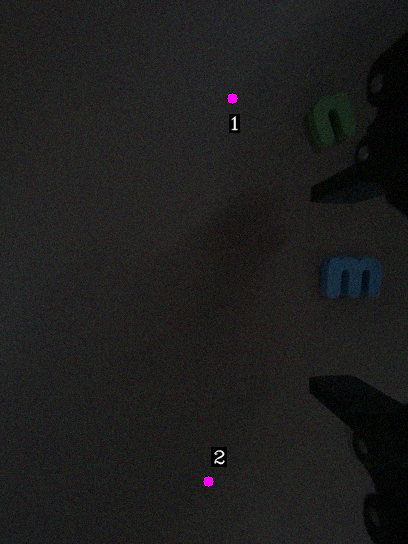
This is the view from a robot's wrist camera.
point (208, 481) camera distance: 20.0 centimetres
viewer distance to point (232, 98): 17.4 centimetres
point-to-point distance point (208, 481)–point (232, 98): 22.2 centimetres
